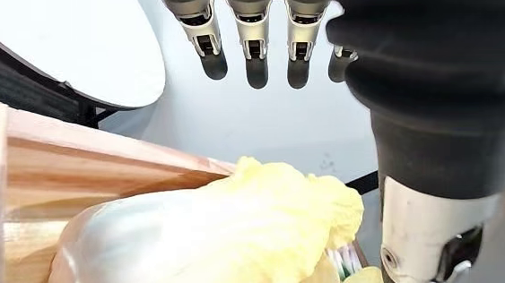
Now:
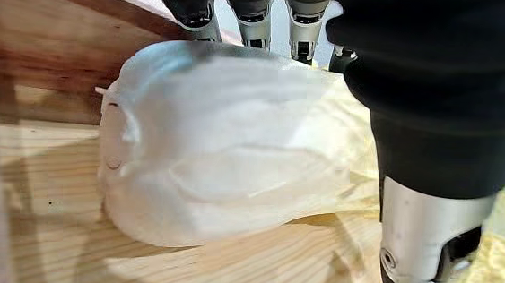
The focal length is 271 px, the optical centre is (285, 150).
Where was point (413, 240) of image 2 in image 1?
on the gripper
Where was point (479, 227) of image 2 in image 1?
on the gripper
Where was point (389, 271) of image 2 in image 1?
on the gripper
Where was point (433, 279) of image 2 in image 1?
on the gripper
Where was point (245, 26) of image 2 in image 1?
on the gripper
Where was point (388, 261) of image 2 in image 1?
on the gripper
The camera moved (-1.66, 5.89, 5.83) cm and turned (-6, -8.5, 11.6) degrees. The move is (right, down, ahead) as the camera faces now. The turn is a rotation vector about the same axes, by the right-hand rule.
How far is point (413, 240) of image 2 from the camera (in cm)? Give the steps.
In image 1: it moves with the camera, so can't triangulate
Depth by eye: about 8.2 cm
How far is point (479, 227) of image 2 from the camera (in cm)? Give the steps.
In image 1: it moves with the camera, so can't triangulate
Depth by eye: about 7.8 cm
